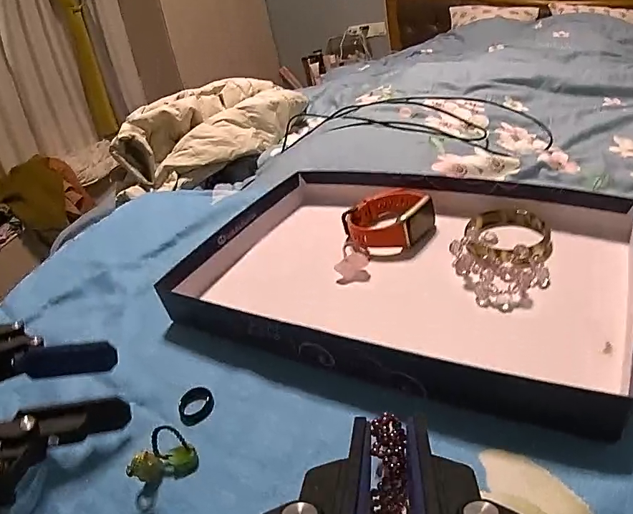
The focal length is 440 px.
* **the point at (x=298, y=254) camera distance:** 345 millimeters
* **nearest pick (the point at (x=33, y=507), the point at (x=191, y=66)):** the point at (x=33, y=507)
* **the point at (x=607, y=1) depth (from camera):** 1459 millimeters
* **sensor-to-point at (x=58, y=461) distance:** 220 millimeters
* **point-to-point distance the point at (x=191, y=66)–the point at (x=33, y=507):** 2653 millimeters
* **closer one (the point at (x=291, y=348), the point at (x=536, y=117)):** the point at (x=291, y=348)
* **estimated 3D distance, the point at (x=536, y=117) to the point at (x=58, y=461):** 971 millimeters
